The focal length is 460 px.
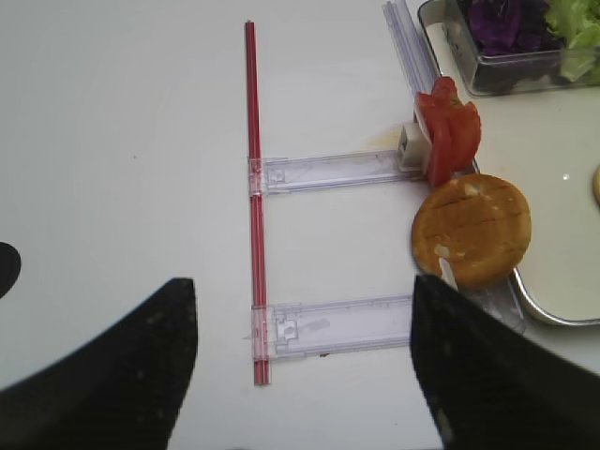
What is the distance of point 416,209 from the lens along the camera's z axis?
1.263 feet

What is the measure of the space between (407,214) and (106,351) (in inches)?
12.83

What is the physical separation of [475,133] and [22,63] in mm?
484

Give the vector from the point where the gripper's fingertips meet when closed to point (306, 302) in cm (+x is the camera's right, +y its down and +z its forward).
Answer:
(0.3, 4.6, 22.3)

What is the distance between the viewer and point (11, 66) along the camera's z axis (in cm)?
51.2

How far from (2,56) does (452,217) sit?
51.6 centimetres

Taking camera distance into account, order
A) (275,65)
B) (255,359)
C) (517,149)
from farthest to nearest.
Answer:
(275,65) > (517,149) > (255,359)

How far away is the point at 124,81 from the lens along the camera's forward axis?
1.610 ft

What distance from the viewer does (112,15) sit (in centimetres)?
55.5

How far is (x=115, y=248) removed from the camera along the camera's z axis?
37.9 cm

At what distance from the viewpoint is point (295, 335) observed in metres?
0.33

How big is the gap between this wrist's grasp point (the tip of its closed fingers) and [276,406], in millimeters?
215

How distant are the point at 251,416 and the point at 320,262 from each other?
12.0 centimetres

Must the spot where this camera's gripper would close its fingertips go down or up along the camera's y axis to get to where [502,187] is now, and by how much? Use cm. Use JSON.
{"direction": "up", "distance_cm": 3.9}

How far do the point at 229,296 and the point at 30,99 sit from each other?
0.32 metres

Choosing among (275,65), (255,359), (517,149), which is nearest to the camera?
(255,359)

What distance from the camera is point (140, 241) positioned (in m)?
0.38

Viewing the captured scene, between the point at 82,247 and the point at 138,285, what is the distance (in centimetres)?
6.4

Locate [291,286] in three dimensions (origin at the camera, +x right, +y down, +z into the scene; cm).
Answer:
(-0.8, 6.4, 35.2)

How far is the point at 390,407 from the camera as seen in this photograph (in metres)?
0.30

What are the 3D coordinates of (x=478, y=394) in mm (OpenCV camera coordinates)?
(31, 33, 80)

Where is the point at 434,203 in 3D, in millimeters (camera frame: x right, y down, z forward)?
(104, 0, 360)

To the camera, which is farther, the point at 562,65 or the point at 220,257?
the point at 562,65

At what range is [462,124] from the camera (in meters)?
0.35

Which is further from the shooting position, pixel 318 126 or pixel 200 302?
pixel 318 126

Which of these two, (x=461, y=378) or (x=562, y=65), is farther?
(x=562, y=65)

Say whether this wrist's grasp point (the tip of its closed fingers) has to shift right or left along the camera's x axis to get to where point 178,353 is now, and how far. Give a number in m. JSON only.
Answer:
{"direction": "left", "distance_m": 0.029}
